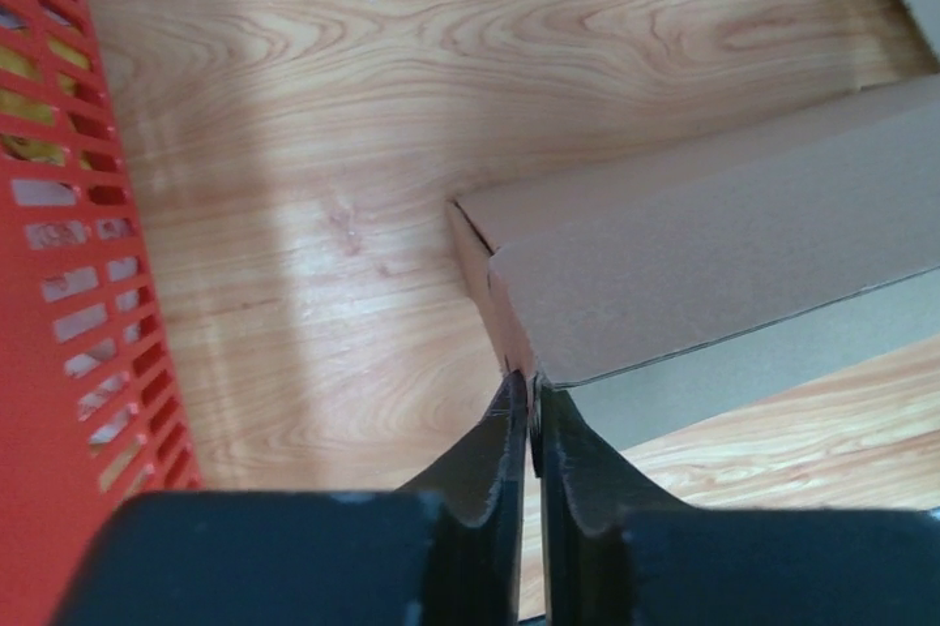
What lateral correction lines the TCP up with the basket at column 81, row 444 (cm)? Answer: Should be 16.2 centimeters to the left.
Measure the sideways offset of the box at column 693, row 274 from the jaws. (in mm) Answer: It's 38 millimeters to the right.
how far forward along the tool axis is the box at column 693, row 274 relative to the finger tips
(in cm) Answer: 1.1 centimeters.
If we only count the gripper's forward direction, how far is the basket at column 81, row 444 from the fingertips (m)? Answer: Around 0.009 meters forward.
